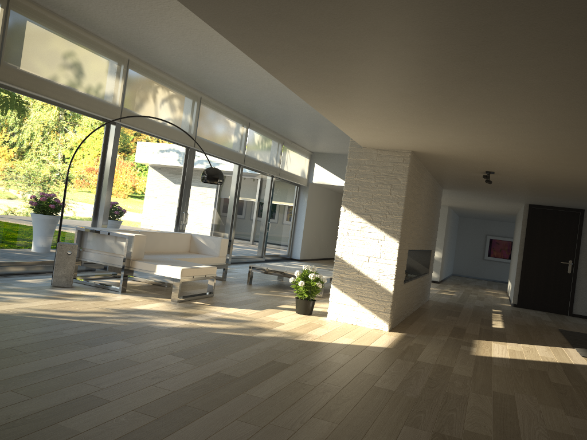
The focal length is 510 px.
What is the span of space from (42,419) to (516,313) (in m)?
8.06

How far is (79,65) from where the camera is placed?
6251 millimetres

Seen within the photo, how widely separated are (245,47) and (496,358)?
371 centimetres

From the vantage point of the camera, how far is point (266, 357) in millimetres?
3777

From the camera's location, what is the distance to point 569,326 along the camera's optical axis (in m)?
7.80

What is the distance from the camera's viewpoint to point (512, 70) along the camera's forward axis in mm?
2655

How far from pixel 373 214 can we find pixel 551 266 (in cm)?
554

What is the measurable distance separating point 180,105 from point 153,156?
100 cm

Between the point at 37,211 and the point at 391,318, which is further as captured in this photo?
the point at 37,211

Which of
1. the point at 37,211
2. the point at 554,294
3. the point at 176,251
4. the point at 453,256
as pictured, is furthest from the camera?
the point at 453,256

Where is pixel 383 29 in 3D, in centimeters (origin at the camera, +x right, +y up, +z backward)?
(41, 85, -235)

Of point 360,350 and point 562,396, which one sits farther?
point 360,350

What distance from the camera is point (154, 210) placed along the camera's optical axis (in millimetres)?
8056

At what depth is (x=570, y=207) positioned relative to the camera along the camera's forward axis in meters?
9.12

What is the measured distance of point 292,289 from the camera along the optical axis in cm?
791

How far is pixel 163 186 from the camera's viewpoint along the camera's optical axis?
820cm

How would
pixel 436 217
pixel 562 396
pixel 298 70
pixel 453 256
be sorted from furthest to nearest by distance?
1. pixel 453 256
2. pixel 436 217
3. pixel 562 396
4. pixel 298 70

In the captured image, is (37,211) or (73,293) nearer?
(73,293)

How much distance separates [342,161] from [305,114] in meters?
4.53

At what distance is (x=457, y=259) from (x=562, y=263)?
7560 millimetres

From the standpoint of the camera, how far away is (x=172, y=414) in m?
2.50

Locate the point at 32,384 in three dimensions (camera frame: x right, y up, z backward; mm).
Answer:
(-1362, -894, -2651)

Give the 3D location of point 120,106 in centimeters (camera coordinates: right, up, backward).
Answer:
(-238, 147, -699)
